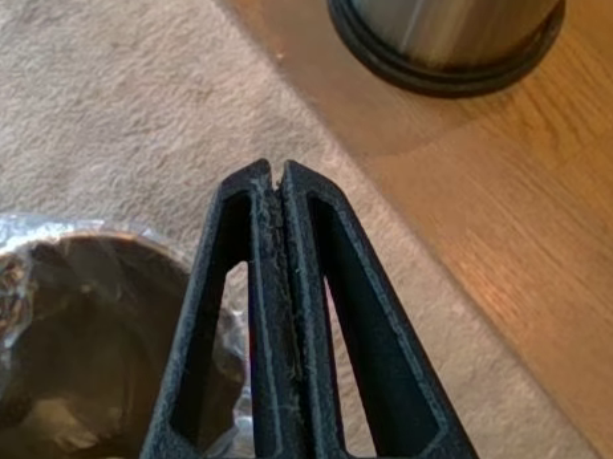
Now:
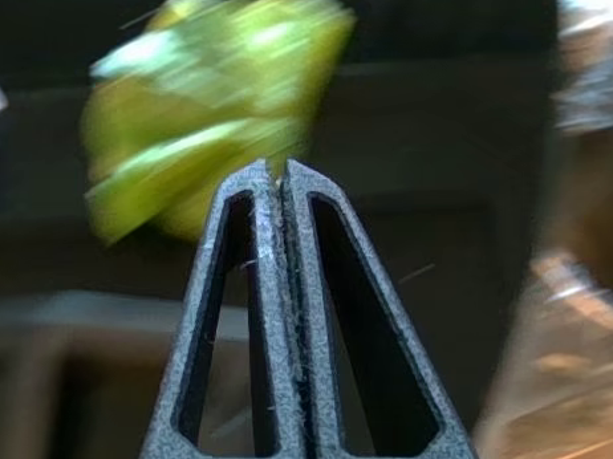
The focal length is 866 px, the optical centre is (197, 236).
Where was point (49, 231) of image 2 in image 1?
out of view
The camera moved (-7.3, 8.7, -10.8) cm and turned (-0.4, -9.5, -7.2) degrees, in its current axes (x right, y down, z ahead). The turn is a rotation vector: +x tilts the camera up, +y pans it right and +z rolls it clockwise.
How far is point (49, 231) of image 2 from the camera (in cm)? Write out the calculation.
Same point in image 1: out of view, so can't triangulate
Depth by eye ≈ 31.5 cm
